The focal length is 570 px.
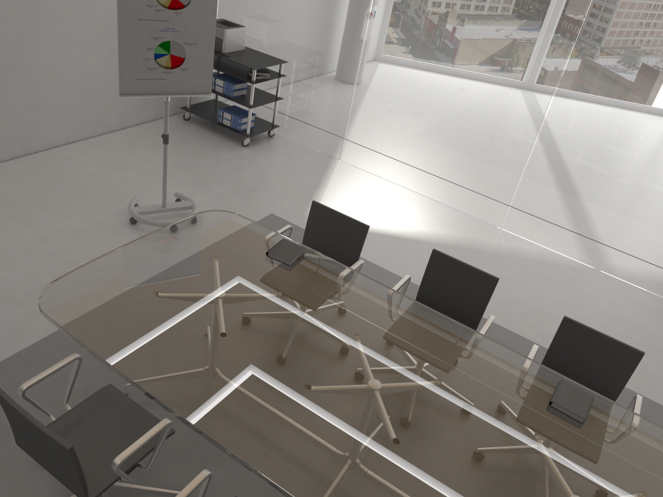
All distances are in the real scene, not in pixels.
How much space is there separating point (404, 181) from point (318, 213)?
8.12ft

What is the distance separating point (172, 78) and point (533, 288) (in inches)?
129

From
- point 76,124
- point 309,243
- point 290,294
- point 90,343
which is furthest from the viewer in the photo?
point 76,124

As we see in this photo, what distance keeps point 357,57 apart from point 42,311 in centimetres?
414

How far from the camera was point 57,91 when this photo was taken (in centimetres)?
515

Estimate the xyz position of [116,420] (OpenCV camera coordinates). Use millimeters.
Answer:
(-929, 744, 2477)

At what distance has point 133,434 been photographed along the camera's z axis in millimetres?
2434

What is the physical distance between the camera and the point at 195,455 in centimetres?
289

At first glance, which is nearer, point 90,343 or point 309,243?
point 90,343

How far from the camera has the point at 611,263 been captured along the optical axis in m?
5.16

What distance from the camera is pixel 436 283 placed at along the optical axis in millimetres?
3471

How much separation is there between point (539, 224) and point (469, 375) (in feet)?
10.2

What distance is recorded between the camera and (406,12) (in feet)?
17.3

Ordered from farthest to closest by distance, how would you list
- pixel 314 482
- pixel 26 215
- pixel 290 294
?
pixel 26 215
pixel 290 294
pixel 314 482

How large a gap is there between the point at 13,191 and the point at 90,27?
1666mm

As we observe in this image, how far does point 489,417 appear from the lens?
2477mm

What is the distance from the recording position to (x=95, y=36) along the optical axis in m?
5.24

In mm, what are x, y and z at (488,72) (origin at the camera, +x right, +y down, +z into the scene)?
(1392, -1564, 5090)

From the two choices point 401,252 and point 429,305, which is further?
point 401,252

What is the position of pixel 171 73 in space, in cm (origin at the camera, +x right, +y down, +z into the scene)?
(-113, -124, 405)

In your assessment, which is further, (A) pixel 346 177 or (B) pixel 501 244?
(A) pixel 346 177

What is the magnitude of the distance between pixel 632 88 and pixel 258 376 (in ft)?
12.7

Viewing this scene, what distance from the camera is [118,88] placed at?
571cm
